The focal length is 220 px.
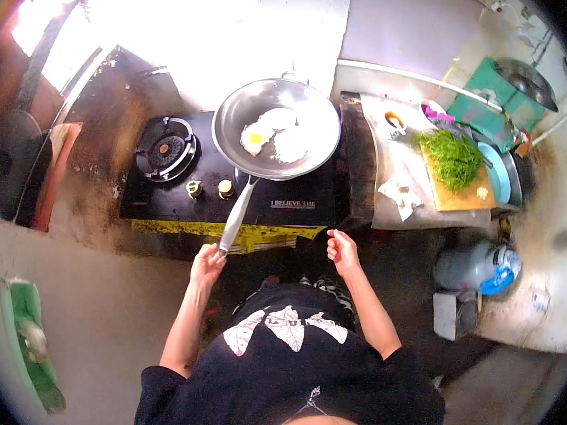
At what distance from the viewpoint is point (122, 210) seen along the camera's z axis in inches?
25.74

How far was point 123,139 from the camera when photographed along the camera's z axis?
0.641 metres

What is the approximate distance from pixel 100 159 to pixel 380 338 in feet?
3.181

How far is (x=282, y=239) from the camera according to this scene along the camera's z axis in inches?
47.11

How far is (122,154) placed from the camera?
2.109 ft

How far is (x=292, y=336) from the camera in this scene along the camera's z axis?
223mm

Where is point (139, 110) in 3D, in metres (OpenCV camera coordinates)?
(-0.585, -0.420, 0.671)

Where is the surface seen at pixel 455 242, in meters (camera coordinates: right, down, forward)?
(1.039, 0.173, 0.997)

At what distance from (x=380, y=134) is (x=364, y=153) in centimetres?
11.7

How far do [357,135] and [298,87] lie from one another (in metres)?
0.256

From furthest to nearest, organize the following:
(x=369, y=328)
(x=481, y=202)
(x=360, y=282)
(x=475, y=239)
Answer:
1. (x=475, y=239)
2. (x=481, y=202)
3. (x=360, y=282)
4. (x=369, y=328)

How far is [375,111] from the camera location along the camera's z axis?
69.7 centimetres

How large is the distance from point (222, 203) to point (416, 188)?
2.032 ft

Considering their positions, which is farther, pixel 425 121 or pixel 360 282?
pixel 425 121

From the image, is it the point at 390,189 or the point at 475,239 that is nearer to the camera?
the point at 390,189

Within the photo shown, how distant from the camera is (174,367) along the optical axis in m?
0.297

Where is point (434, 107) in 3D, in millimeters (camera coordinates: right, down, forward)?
(625, -436, 661)

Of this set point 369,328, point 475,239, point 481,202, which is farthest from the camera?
point 475,239

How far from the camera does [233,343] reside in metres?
0.210

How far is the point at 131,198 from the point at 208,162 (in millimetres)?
326

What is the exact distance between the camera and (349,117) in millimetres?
690

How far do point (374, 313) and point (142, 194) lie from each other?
2.628 ft
